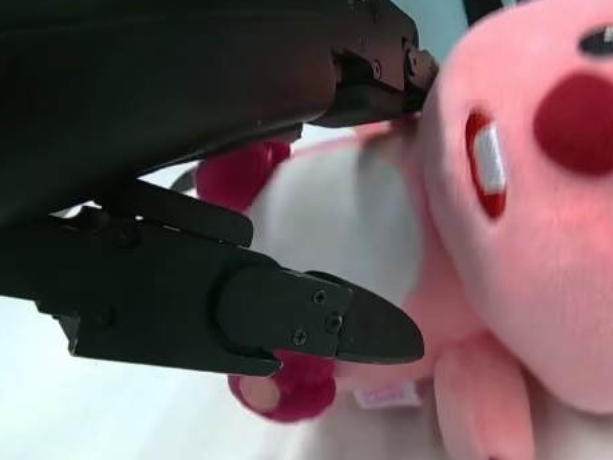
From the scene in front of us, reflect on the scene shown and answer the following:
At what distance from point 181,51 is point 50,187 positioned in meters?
0.02

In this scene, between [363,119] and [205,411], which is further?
[205,411]

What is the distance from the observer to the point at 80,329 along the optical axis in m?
0.08

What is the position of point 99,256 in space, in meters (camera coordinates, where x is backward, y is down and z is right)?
(-0.086, 0.004, -0.033)

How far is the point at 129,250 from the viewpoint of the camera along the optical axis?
0.09m

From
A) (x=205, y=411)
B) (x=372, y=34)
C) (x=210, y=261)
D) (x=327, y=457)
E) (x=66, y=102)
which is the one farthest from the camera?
(x=205, y=411)

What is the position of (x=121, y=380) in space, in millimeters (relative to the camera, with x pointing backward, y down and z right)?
(-305, 85, -105)

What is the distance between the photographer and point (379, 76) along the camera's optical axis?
127mm

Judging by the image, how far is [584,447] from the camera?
0.15 metres

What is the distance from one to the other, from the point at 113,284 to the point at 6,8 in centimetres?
4.3

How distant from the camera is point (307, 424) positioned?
213 mm

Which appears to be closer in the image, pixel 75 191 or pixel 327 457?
pixel 75 191

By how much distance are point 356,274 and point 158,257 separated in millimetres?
65

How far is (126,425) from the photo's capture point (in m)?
0.27

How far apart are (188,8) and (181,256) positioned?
4.1 centimetres

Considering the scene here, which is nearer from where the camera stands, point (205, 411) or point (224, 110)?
point (224, 110)

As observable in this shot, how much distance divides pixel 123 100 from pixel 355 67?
6.9 cm

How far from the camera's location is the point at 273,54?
3.22 inches

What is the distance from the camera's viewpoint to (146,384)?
0.29m

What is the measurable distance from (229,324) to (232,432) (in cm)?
14.9

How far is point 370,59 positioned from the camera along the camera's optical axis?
4.87 inches

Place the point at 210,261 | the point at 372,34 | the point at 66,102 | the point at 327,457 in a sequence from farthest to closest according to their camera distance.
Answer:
1. the point at 327,457
2. the point at 372,34
3. the point at 210,261
4. the point at 66,102

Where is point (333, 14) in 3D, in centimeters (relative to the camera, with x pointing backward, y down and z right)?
(-11.4, -4.6, 0.6)
